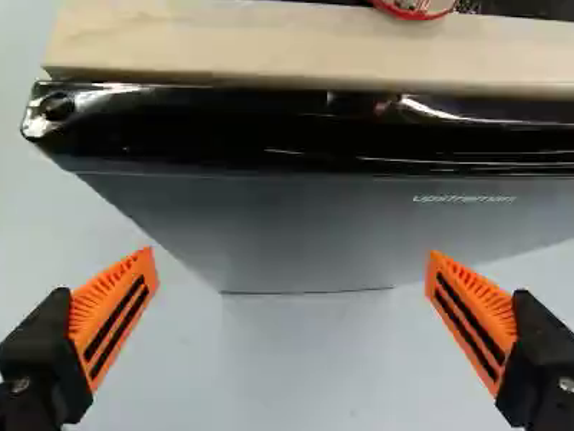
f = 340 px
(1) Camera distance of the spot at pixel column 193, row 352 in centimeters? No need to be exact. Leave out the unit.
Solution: 84
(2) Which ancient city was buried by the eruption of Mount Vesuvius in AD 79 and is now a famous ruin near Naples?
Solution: Pompeii
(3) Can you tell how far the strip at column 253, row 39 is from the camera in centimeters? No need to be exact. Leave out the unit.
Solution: 18
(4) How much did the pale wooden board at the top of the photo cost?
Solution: Can't tell from the photo
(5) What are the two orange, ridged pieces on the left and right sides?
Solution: Gripper fingers
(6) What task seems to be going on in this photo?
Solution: A robot or hand-held tool seems to be approaching a small fridge, perhaps to open it.
